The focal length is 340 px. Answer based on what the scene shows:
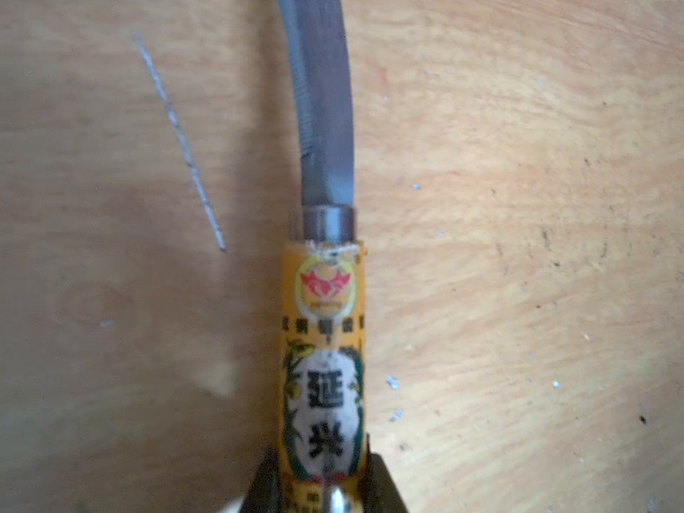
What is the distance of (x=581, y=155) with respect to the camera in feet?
0.554

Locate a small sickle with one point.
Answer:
(323,370)

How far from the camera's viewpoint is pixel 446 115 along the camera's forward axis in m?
0.128

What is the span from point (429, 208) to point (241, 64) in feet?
0.239

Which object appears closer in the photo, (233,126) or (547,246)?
(233,126)

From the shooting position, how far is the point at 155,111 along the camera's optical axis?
81 millimetres

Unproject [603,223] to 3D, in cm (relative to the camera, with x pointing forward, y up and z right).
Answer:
(17.7, 1.4, 12.6)

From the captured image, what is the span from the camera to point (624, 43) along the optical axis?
188 mm

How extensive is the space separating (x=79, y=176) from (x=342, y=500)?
0.299 ft

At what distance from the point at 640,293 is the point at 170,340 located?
23.2 cm

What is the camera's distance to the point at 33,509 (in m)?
0.067

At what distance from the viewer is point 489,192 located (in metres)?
0.138

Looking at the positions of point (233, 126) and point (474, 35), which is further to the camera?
point (474, 35)

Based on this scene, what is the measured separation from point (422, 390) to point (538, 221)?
0.282ft

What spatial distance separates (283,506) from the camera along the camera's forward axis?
77 mm

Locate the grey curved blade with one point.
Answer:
[323, 108]

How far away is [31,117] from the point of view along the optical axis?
0.228ft

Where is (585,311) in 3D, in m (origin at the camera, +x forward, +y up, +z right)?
(0.169, -0.025, 0.114)

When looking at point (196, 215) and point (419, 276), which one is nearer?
point (196, 215)
